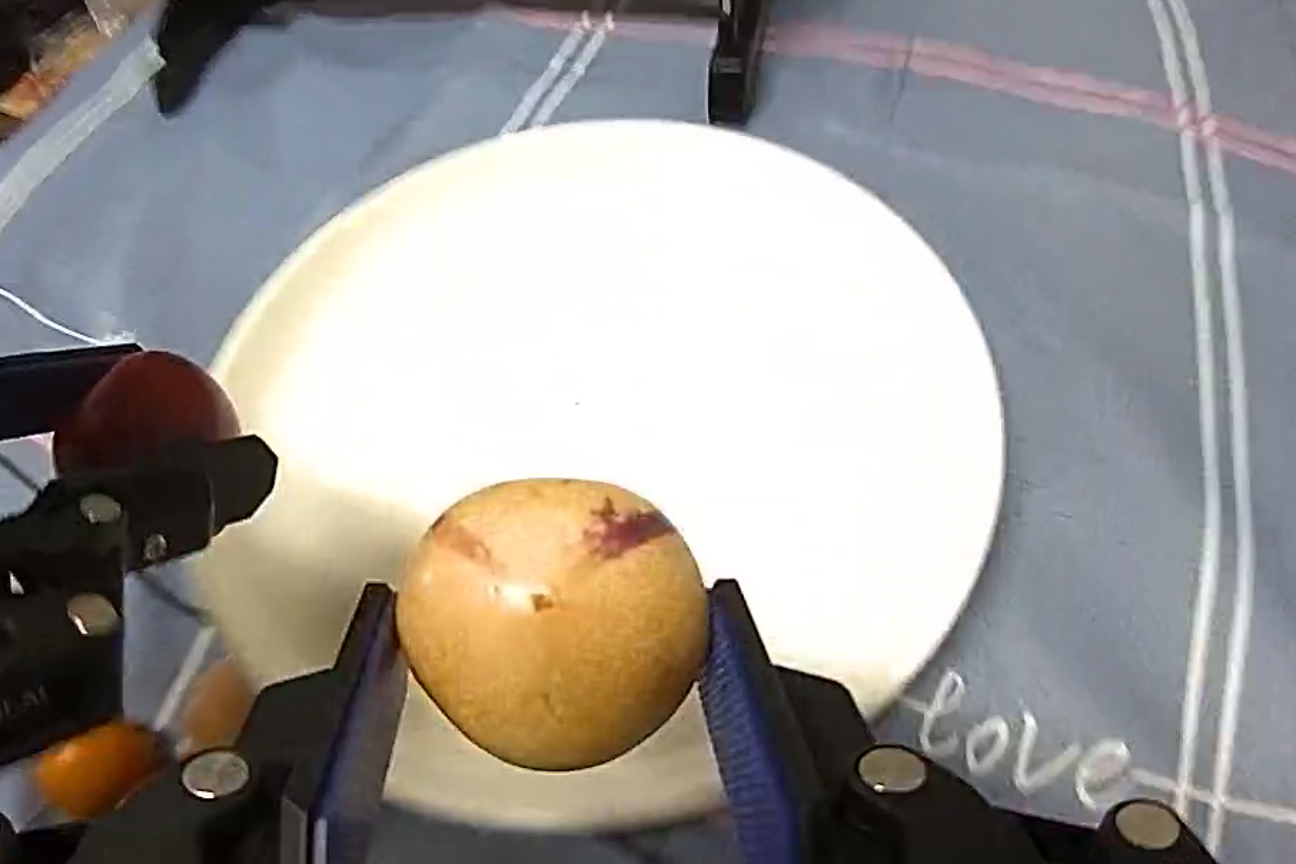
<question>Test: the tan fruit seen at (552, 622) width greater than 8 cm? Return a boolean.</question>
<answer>False</answer>
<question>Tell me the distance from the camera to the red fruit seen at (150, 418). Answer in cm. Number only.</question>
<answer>15.7</answer>
